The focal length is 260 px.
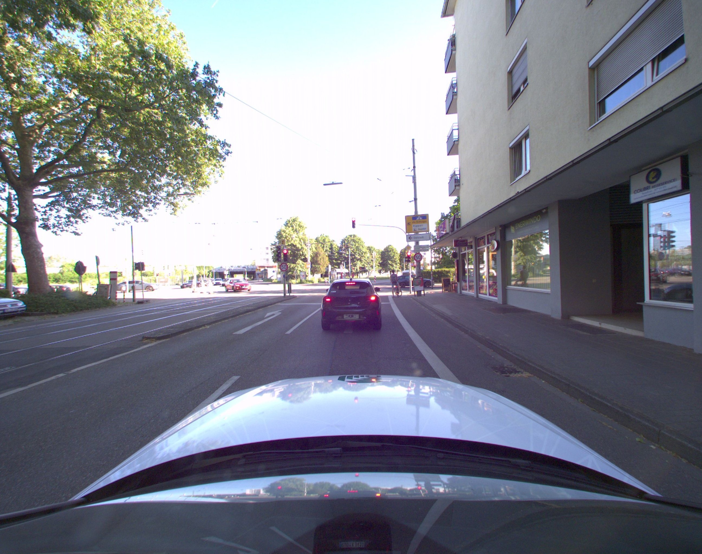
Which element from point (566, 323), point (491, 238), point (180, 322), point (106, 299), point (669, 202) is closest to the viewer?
point (669, 202)

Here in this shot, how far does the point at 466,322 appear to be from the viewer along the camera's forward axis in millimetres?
7459

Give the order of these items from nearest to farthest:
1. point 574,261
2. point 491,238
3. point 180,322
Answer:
point 574,261
point 180,322
point 491,238

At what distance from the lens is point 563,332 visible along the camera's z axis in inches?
225

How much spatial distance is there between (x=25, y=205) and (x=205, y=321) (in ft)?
51.0

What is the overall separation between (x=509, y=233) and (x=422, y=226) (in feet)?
25.1

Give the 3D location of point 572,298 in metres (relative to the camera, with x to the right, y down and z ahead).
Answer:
(5.79, 0.60, 7.02)

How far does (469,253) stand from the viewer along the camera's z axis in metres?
15.1

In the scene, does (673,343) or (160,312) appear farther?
(160,312)

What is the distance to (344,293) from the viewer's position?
23.8 feet

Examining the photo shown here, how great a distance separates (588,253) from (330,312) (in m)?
7.05

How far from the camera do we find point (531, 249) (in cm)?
970

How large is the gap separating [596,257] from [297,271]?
186 ft

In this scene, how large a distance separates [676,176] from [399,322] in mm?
6382

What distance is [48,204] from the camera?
17565 mm

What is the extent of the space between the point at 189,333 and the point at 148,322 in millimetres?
3500

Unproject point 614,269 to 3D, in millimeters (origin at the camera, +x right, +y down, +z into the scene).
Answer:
(6993, -174, 7113)

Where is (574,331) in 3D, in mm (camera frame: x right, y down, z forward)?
(4735, 1202, 5700)

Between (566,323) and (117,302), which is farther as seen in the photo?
(117,302)

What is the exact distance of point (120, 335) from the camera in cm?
704

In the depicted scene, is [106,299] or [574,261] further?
[106,299]

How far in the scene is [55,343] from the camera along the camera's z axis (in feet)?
20.6

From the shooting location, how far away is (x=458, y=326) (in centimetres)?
734
